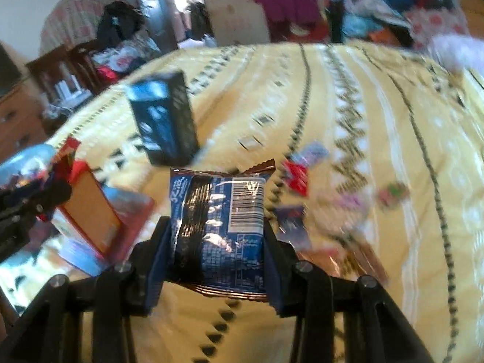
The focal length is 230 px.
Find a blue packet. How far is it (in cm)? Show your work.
Pixel: (216, 210)
Edges: (171, 219), (262, 226)
Apparent span = sqrt((262 - 171)^2 + (226 - 219)^2) = 91 px
Physical span ≈ 4.6 cm
Depth = focal length * physical span / apparent span = 230 * 4.6 / 91 = 11.6 cm
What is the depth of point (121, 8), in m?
1.78
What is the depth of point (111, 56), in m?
1.73
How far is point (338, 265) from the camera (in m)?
0.24
